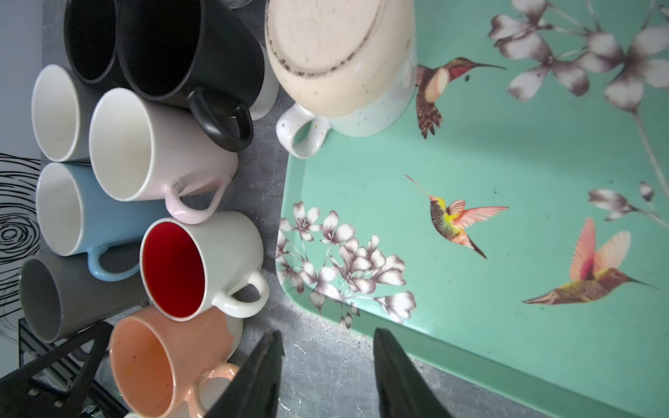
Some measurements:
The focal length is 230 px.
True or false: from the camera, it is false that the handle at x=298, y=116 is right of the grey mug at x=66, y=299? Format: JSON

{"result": "false"}

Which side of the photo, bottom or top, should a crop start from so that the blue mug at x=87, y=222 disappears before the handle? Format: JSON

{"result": "bottom"}

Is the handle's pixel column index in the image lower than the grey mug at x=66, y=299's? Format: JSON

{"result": "no"}

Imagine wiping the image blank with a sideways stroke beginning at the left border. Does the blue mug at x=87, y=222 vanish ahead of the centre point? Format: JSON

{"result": "yes"}

